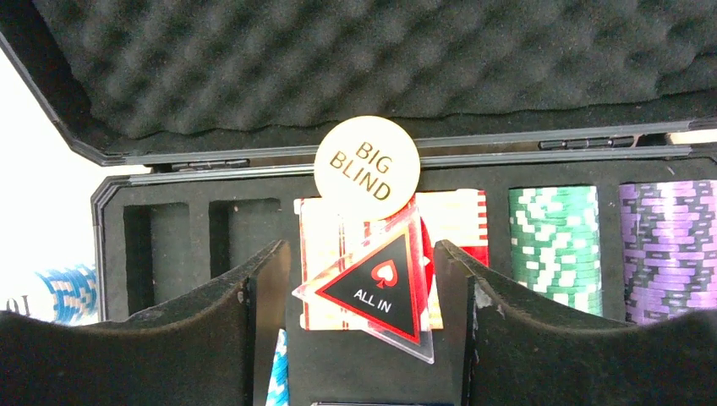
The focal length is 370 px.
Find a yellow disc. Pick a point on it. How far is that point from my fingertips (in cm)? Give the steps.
Where the fingertips would meet: at (361, 246), depth ≈ 15.0 cm
Yellow disc: at (367, 162), depth ≈ 17.4 cm
Ahead = object depth − fingertip depth = 17.4 − 15.0 = 2.4 cm
Right of the fingertips ≈ 0.3 cm
Down from the fingertips ≈ -3.7 cm
Distance = √(ahead² + right² + down²) = √(2.4² + 0.3² + (-3.7)²) = 4.4 cm
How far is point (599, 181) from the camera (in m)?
0.17
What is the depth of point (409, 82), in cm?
17.8
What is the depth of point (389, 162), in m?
0.17
